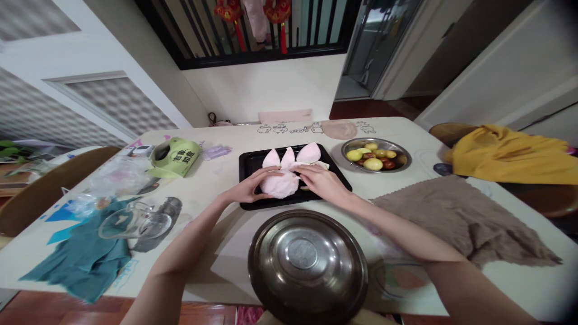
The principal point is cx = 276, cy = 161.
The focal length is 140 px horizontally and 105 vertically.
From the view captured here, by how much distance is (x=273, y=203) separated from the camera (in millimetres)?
406

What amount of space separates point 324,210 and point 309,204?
0.04 m

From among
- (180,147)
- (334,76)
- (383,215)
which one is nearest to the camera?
(383,215)

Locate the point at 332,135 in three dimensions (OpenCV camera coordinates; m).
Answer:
(0.252, -0.156, 0.637)

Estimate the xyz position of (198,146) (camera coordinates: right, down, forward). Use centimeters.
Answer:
(-34.0, -8.6, 61.9)

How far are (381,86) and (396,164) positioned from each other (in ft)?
8.58

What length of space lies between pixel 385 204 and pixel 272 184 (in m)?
0.33

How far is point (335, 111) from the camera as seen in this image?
244.1 cm

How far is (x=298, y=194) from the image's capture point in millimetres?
418

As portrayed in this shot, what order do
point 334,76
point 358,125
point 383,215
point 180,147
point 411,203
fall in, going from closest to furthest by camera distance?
point 383,215 → point 411,203 → point 180,147 → point 358,125 → point 334,76

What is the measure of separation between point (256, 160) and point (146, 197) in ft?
1.36

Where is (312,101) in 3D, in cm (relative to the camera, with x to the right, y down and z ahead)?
(27.3, -60.2, 107.8)

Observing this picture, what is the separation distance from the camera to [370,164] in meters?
0.42

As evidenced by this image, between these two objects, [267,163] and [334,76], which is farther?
[334,76]

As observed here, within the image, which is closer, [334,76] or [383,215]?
[383,215]

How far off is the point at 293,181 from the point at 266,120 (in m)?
0.98

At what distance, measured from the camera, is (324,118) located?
119.1 cm

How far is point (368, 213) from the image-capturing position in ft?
0.94

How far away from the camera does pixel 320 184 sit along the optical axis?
1.000ft

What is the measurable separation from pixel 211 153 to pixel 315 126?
1.678ft

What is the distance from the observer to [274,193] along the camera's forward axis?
37.4cm

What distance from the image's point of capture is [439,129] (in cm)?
61.3
